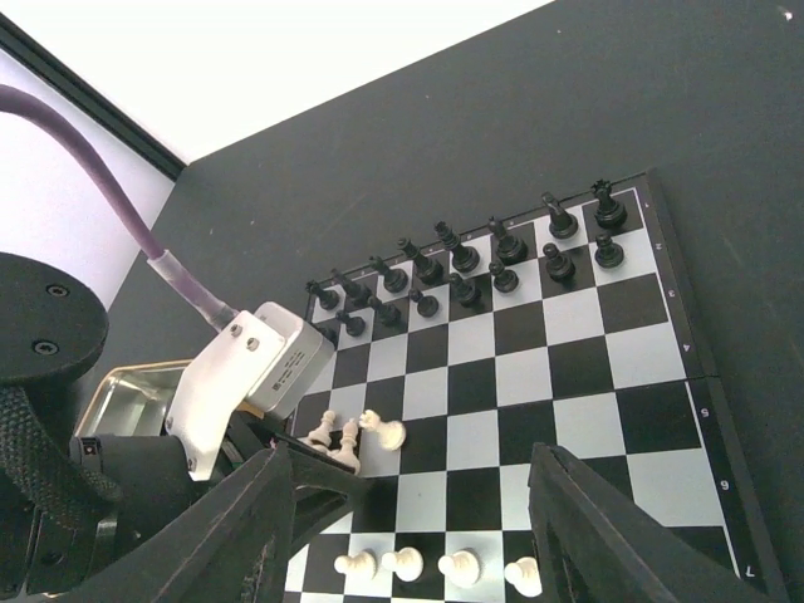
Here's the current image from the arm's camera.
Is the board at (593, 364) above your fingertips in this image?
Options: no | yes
yes

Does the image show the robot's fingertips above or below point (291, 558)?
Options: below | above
above

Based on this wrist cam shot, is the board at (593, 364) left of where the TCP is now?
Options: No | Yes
No

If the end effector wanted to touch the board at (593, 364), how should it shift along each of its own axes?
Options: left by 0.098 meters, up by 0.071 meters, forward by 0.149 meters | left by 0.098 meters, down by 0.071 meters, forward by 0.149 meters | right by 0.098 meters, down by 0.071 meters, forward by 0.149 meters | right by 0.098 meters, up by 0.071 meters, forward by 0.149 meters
right by 0.098 meters, down by 0.071 meters, forward by 0.149 meters

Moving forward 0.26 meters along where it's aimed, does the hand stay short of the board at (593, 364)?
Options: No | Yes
No

